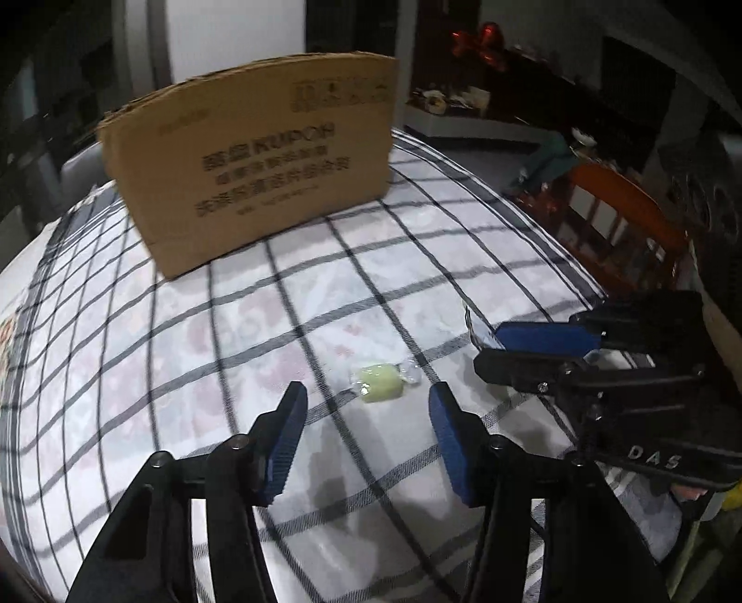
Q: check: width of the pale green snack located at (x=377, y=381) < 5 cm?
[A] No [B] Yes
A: B
